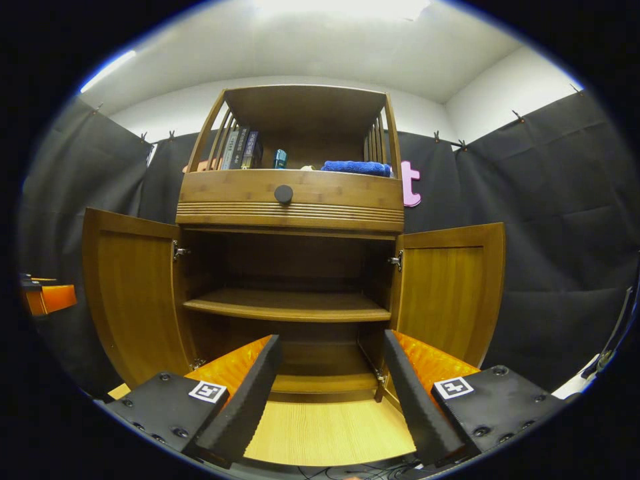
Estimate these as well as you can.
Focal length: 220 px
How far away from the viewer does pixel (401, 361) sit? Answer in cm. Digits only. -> 9.7
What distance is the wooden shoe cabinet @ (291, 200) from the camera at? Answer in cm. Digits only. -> 47.2
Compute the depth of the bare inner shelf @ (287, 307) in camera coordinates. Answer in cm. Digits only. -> 57.7
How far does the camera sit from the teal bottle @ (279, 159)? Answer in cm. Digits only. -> 78.5
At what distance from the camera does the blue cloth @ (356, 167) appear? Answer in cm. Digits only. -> 55.2
